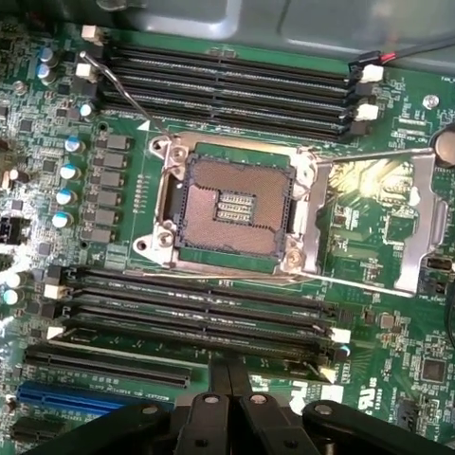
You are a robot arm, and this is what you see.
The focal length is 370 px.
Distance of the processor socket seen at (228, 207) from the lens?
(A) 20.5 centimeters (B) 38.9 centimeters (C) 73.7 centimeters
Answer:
A
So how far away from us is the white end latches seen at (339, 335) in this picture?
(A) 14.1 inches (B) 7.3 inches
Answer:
B
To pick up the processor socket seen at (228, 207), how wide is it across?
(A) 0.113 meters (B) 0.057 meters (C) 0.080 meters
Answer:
B
